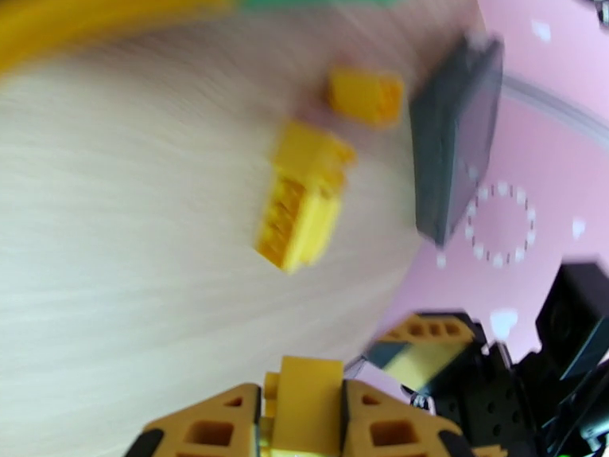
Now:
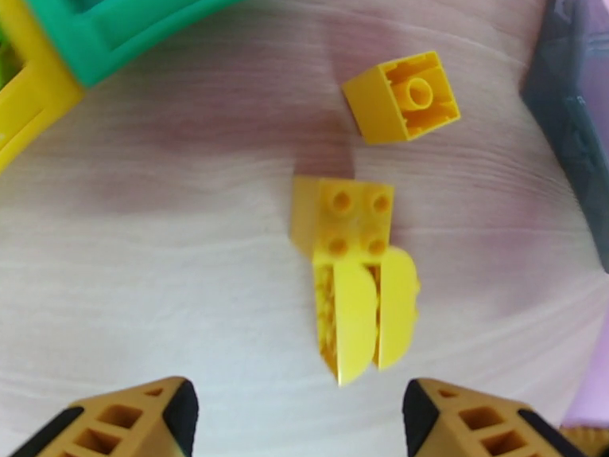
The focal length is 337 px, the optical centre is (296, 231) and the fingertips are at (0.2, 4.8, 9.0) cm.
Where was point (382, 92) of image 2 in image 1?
[371, 89]
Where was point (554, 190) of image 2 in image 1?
[404, 169]
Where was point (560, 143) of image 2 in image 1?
[422, 143]
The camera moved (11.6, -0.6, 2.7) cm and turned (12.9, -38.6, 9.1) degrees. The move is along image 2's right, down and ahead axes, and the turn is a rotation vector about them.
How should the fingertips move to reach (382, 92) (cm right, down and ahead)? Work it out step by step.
Same point in image 1: (371, 89)
Lens distortion: small
Without the rotation = (371, 89) rotated by (-12.9, 38.6, -9.1) degrees = (651, 93)
Shift in x = 651 − 382 = 269 px
Pixels from centre = 651 − 296 = 355 px
Depth = (focal length × move right − pixels from centre × move ahead) ÷ shift = (337 × 11.6 − 355 × 2.7) ÷ 269 = (3909.2 − 958.5) ÷ 269 = 2950.7 ÷ 269 = 11.0 cm
Right of the camera ≈ 3.0 cm
Down from the camera ≈ -5.0 cm
Offset = (right, down, depth) − fingertips = (3.0, -5.0, 11.0) − (0.2, 4.8, 9.0) = (2.8, -9.8, 2.0) cm
Between the fingers? no
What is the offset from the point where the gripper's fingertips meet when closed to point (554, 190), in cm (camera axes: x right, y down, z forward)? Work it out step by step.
Same point in image 1: (404, 169)
Lens distortion: too large to triangulate
Estimated depth ≈ 21.0 cm
Right of the camera ≈ 21.3 cm
Down from the camera ≈ -3.4 cm
Offset = (right, down, depth) − fingertips = (21.3, -3.4, 21.0) − (0.2, 4.8, 9.0) = (21.1, -8.2, 12.0) cm
Between the fingers? no
